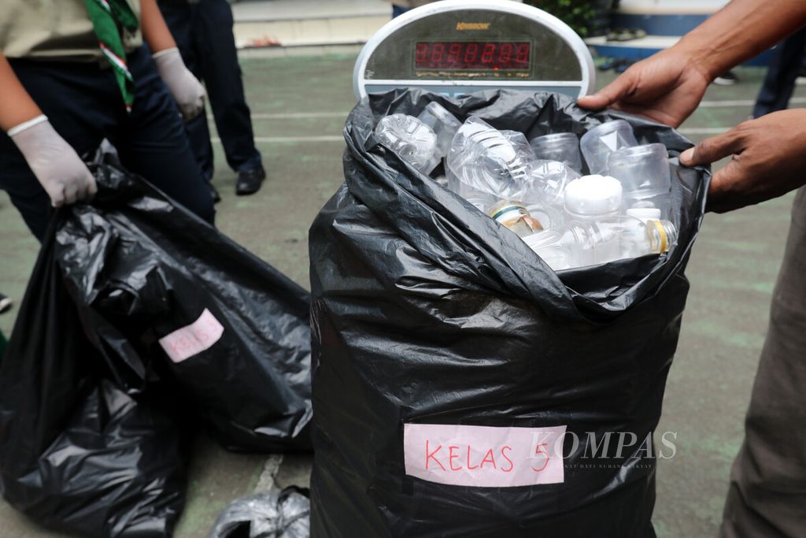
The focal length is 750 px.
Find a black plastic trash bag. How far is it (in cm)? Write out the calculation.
Location: (191, 313)
Edges: (77, 206), (309, 439)
Size in the image = sqrt((309 - 77)^2 + (439 - 206)^2) = 329 px
Real size ≈ 59.2 cm
Depth = focal length * real size / size in the image = 750 * 59.2 / 329 = 135.0 cm
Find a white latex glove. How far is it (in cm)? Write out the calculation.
Location: (53, 162)
Edges: (22, 124), (83, 199)
Size in the image = sqrt((83 - 22)^2 + (199 - 124)^2) = 97 px
Real size ≈ 16.4 cm
Depth = focal length * real size / size in the image = 750 * 16.4 / 97 = 126.8 cm
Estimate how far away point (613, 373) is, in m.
0.878
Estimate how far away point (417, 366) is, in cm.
86.9
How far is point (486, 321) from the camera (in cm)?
82.8
